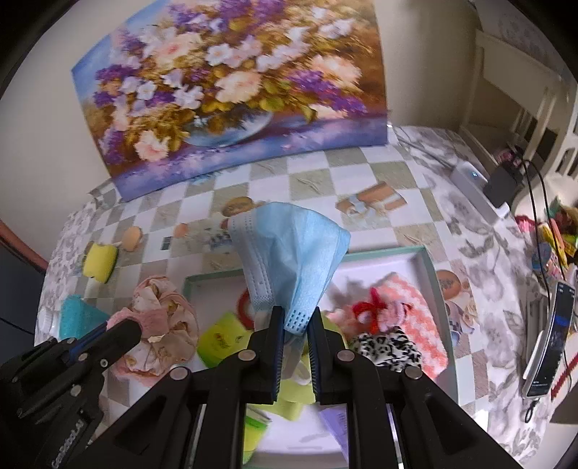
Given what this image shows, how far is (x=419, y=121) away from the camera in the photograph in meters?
0.377

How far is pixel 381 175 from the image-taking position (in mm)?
311

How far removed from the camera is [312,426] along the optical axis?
17.9 centimetres

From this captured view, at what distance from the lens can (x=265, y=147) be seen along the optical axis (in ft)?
1.166

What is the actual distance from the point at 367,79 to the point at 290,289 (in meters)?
0.358

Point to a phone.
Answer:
(549, 336)

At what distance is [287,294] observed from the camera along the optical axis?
0.365 ft

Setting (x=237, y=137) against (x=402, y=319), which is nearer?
(x=402, y=319)

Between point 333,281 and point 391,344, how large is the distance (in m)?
0.106

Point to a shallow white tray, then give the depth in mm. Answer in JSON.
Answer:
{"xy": [430, 267], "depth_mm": 213}

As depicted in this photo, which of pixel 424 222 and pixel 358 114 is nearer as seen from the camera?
pixel 424 222

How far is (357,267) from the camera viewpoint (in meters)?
0.251

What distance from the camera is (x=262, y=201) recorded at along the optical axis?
0.324 metres

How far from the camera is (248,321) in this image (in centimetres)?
23.4

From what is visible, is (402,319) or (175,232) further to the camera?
(175,232)

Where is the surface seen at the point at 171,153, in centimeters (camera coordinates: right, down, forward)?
(-23.2, -19.4, 34.6)

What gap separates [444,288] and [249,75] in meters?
0.411

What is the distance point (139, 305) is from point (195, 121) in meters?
0.332

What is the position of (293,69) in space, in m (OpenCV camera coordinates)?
(0.001, -0.287, 0.255)
